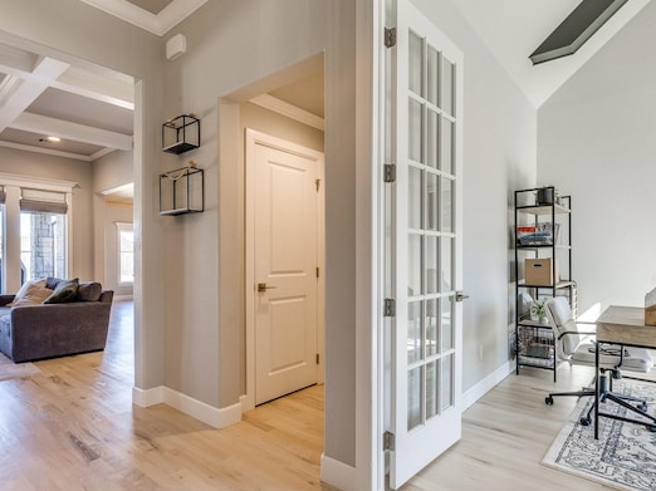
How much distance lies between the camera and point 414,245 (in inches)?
81.7

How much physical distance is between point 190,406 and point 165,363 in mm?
446

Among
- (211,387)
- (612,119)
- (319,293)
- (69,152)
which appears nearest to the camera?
(211,387)

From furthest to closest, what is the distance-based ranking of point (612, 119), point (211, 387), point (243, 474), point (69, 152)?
point (69, 152), point (612, 119), point (211, 387), point (243, 474)

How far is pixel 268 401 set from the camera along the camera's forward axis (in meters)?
3.06

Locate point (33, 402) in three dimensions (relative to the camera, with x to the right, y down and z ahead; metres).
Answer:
(-2.32, 1.24, 2.98)

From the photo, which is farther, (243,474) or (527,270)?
(527,270)

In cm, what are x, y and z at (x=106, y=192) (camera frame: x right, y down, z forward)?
(-434, -102, 766)

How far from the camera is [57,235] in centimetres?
744

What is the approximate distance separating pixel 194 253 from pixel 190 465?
139 centimetres

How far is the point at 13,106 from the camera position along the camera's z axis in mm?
4651

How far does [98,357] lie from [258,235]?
113 inches

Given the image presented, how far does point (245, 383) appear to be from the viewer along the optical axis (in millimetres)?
2904

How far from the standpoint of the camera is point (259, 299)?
3.05 meters

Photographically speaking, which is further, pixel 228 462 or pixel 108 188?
pixel 108 188

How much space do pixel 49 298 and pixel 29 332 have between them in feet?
1.43

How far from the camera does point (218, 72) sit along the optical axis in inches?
105

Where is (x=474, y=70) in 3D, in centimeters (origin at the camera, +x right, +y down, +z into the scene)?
(118, -140, 325)

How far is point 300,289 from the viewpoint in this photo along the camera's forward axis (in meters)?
3.43

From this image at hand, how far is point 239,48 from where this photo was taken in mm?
2520

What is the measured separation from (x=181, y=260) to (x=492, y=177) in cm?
270

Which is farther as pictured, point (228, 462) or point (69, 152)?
point (69, 152)

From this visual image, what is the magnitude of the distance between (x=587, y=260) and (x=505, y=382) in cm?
194
